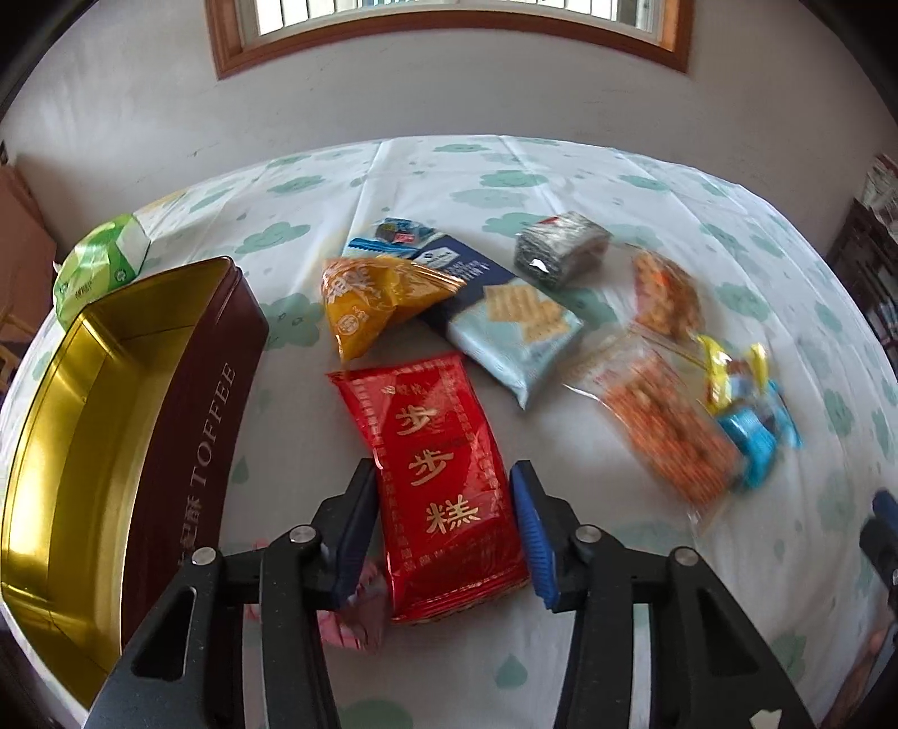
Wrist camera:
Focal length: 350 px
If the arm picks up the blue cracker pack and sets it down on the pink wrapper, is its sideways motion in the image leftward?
Yes
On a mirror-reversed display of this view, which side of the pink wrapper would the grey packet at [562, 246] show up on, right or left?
Left
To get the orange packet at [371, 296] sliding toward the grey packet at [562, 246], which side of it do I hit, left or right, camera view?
Left
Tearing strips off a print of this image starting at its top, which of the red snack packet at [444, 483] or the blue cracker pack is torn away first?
The blue cracker pack
